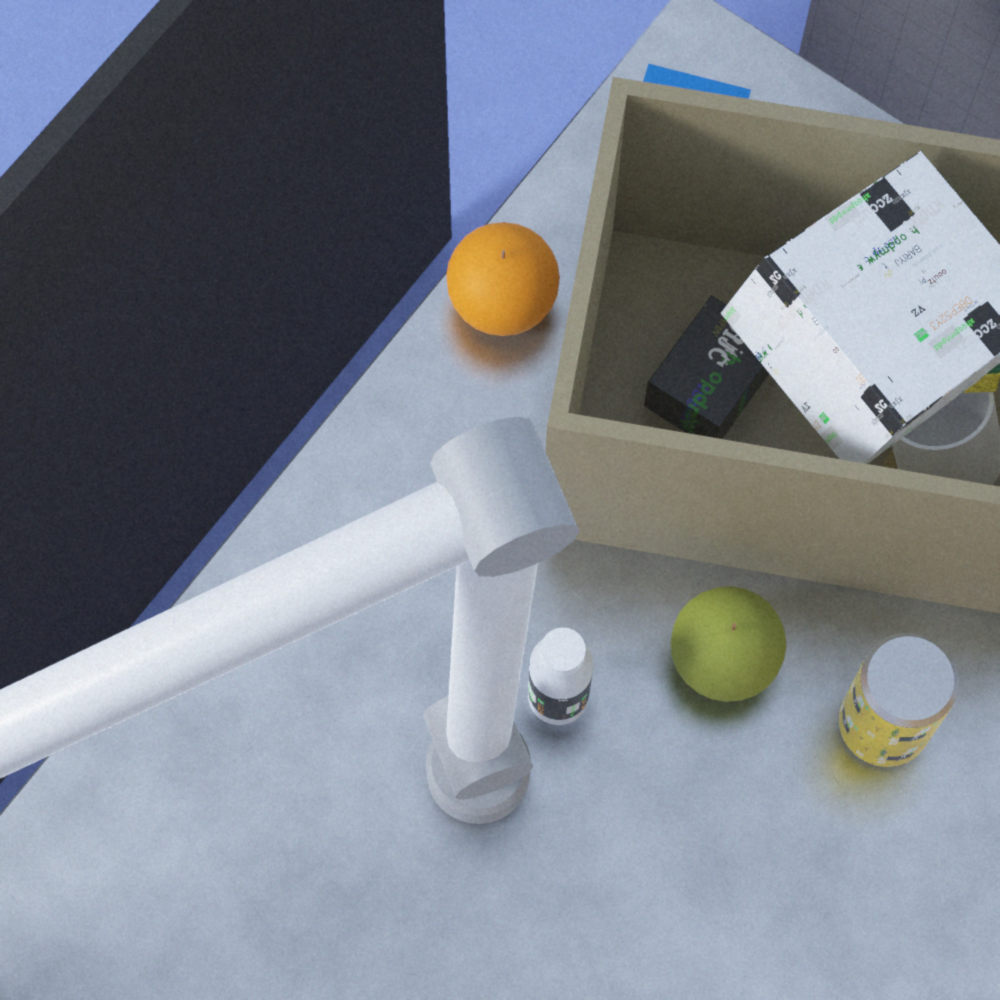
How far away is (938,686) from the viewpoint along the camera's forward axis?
171.9 cm

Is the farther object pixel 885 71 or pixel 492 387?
pixel 885 71

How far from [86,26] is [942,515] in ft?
5.141

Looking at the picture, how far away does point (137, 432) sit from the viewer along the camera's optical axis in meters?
2.370

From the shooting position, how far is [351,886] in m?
1.796

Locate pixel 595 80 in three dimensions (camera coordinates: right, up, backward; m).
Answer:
(0.109, 0.477, -2.927)

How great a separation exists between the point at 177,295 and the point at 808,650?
0.700m

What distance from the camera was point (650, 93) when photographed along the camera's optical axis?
69.06 inches

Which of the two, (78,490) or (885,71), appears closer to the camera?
(78,490)

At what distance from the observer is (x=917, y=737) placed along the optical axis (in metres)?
1.744

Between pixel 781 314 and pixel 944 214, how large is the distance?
134 millimetres

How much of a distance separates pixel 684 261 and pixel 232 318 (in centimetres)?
59.8

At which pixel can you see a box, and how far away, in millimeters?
[705,376], 1867 millimeters

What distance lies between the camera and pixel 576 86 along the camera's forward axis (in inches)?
115.12

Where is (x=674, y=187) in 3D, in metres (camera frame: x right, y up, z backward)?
(0.127, 0.227, -1.872)

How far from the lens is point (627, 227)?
1.949m

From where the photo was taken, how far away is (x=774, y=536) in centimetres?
179.5

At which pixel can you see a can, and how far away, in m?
(898, 699), 1.716 m

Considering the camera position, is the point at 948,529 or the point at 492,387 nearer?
the point at 948,529
